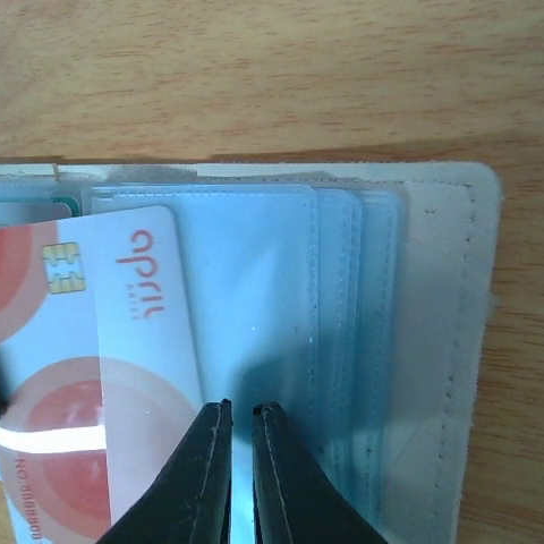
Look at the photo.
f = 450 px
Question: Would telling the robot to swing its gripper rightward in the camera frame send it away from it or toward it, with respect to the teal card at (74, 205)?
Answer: away from it

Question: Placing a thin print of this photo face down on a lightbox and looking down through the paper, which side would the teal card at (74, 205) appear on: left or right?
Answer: right

